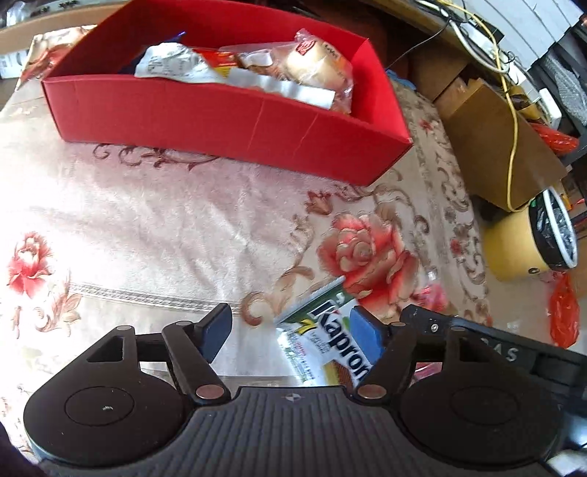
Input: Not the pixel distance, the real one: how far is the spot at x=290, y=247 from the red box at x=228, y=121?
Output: 3.9 in
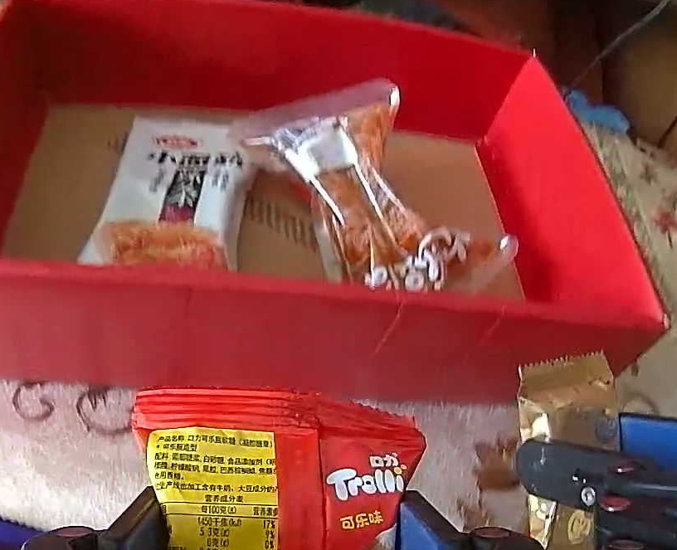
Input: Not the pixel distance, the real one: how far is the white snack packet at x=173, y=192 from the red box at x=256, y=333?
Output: 3.5 in
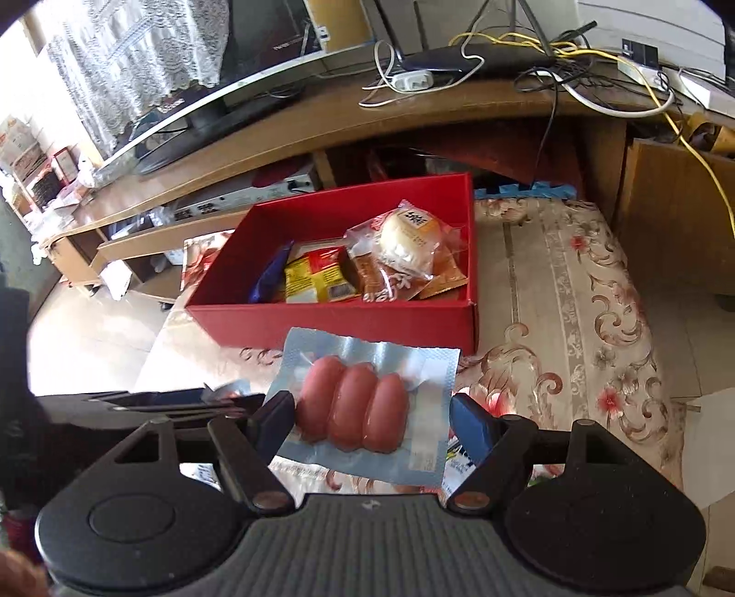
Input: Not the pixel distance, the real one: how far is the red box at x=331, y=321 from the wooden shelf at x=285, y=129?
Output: 12.9 in
